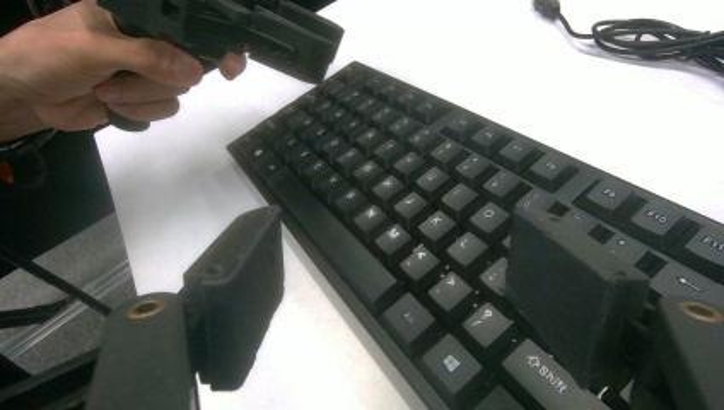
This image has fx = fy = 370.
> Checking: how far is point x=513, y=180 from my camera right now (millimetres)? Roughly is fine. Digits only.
177
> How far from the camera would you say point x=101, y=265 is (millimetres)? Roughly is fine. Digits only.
1217
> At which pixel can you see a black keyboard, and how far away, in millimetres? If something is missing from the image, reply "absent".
x=410, y=171, 201mm
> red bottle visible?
No
